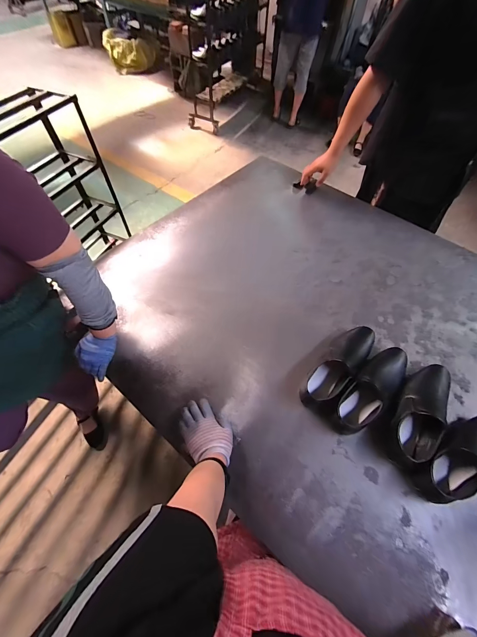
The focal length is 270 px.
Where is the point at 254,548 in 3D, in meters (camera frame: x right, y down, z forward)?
(0.033, 0.479, 0.560)

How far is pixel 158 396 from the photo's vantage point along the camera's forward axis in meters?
0.701

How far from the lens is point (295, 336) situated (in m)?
0.800

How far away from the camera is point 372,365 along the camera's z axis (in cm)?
70.9

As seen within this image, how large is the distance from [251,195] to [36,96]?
0.886 m

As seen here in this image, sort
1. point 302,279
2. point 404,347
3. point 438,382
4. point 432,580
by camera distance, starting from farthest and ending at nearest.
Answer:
point 302,279 → point 404,347 → point 438,382 → point 432,580

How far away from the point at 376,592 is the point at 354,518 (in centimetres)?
12.0

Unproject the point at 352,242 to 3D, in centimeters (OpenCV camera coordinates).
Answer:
(44.4, -29.4, 104.0)

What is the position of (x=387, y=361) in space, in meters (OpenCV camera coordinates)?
(0.399, 0.116, 0.720)

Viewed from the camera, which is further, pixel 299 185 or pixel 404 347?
pixel 299 185

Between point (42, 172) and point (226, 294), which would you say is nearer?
point (226, 294)

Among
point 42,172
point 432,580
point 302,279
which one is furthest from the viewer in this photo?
point 42,172

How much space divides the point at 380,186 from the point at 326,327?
29.03 inches

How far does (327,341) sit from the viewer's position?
2.594 feet

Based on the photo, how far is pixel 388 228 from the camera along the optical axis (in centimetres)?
106.9

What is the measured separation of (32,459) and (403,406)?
5.094ft

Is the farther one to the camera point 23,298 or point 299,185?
point 299,185

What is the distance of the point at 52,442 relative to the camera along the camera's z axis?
50.57 inches

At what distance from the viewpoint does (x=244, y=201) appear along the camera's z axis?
115.1 centimetres

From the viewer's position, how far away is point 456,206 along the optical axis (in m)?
2.055

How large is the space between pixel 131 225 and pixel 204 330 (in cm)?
167.2

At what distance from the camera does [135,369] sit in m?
0.744

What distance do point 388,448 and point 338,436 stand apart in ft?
0.362
